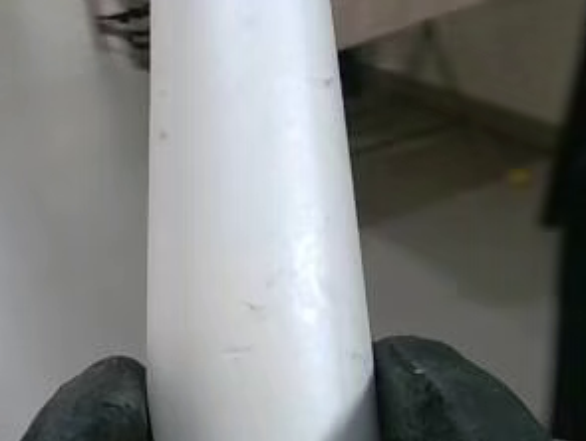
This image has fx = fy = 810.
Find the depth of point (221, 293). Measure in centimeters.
8.8 cm.
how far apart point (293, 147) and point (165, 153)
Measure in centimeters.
1.6 cm.
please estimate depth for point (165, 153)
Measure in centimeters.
10.1 cm.
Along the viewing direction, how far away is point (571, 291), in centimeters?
83.7 cm.
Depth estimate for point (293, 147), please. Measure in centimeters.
9.7 cm.
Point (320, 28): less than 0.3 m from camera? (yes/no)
Yes.
